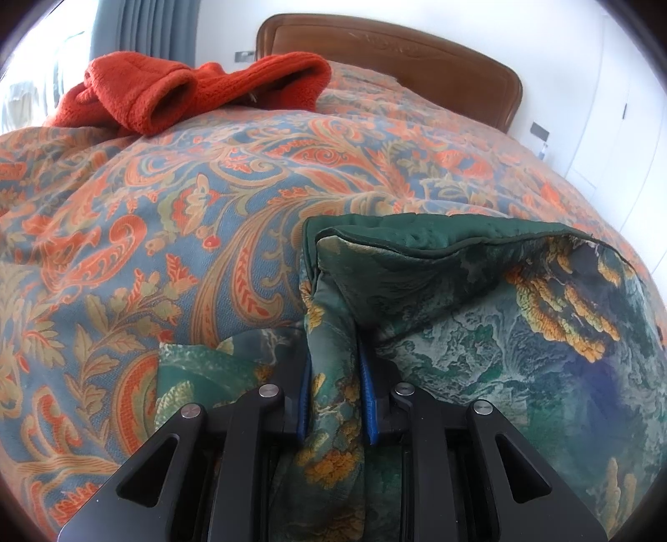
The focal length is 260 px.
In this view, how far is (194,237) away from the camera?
0.112 metres

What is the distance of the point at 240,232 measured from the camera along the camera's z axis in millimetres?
120

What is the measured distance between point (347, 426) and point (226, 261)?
0.083 meters

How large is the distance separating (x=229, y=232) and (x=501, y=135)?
1.457 m

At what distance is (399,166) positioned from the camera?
238 mm

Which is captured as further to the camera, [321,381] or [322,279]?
[322,279]

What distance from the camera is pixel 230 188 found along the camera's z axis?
0.142 m

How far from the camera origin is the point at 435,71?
1.089m

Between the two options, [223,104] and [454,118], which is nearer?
[223,104]

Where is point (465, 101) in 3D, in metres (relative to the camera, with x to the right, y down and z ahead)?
(0.835, -1.085, 1.165)

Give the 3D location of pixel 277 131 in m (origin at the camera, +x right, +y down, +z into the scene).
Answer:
(-0.053, -0.143, 0.225)

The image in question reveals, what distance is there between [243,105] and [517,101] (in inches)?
68.74

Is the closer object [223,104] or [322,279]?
[322,279]

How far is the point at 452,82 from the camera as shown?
1.109 m

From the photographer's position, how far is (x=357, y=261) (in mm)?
93

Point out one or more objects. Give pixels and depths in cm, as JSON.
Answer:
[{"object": "bed", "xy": [200, 217], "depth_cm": 12.2}, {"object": "orange-red knitted garment", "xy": [187, 89], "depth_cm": 24.8}, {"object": "large green quilted garment", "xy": [479, 316], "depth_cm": 10.8}]

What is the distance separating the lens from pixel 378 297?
0.337 feet

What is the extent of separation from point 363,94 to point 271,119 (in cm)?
80.6
